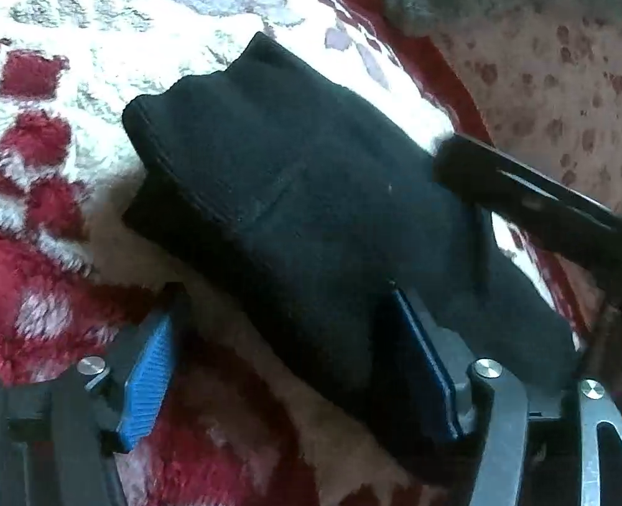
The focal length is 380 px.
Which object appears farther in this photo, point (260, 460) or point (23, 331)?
point (260, 460)

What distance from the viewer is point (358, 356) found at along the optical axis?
109mm

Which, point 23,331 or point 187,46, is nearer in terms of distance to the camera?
point 23,331

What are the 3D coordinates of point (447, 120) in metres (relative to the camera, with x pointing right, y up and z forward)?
(0.126, 0.117, 0.318)

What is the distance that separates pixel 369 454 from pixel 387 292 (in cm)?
7.5

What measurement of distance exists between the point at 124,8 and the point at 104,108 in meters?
0.070

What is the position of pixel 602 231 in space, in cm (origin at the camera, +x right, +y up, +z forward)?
(7.7, 0.2, 8.0)

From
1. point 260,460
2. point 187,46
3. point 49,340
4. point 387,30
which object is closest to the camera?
point 49,340

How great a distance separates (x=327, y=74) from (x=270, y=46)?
8.3cm

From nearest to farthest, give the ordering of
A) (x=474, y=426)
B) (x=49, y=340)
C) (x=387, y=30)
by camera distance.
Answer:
(x=474, y=426) < (x=49, y=340) < (x=387, y=30)

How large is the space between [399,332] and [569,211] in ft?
0.201

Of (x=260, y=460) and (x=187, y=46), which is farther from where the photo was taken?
(x=187, y=46)

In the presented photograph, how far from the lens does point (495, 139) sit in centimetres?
41.9

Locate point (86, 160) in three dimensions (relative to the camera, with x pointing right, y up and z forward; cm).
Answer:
(-7.6, 2.9, 11.0)

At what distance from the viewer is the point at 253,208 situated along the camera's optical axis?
0.101 m

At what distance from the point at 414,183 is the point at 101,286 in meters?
0.116

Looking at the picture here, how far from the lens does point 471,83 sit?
0.398 metres

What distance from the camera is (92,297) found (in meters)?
0.101

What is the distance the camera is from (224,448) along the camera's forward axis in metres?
0.109

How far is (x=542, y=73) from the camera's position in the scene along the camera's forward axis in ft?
1.231

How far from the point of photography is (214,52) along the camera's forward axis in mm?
164

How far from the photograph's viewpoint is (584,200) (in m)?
0.094

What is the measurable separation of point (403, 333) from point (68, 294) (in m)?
0.097
